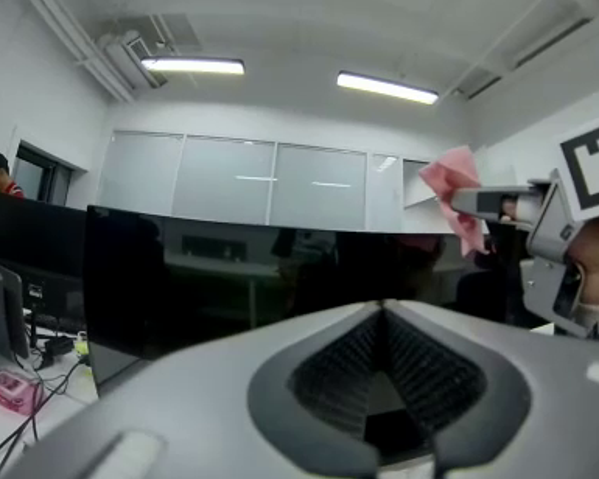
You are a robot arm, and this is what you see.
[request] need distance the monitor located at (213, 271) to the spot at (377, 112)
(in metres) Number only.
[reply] 3.24
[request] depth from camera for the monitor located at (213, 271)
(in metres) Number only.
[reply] 0.28
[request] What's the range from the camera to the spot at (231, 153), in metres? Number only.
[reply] 2.79
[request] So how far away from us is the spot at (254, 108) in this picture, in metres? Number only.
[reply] 2.78
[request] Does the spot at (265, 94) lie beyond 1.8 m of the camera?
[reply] yes
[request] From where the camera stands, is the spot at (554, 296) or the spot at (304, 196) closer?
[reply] spot at (554, 296)
